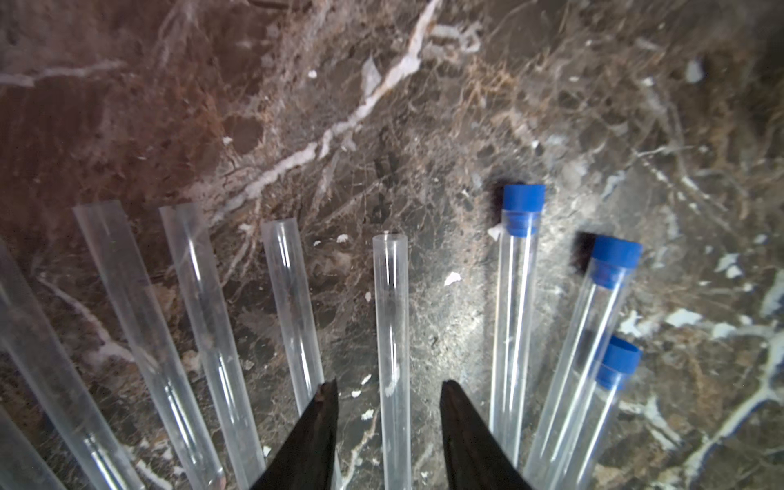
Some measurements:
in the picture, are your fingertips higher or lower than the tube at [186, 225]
lower
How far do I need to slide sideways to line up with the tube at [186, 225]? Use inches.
3.6 inches left
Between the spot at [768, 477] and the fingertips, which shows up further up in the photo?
the fingertips
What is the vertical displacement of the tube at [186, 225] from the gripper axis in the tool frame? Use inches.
1.4 inches up
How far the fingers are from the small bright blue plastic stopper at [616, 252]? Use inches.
approx. 4.2 inches
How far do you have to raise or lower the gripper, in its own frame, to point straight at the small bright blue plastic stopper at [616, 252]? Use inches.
1.3 inches up
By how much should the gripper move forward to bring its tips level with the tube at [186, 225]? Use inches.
approx. 2.1 inches
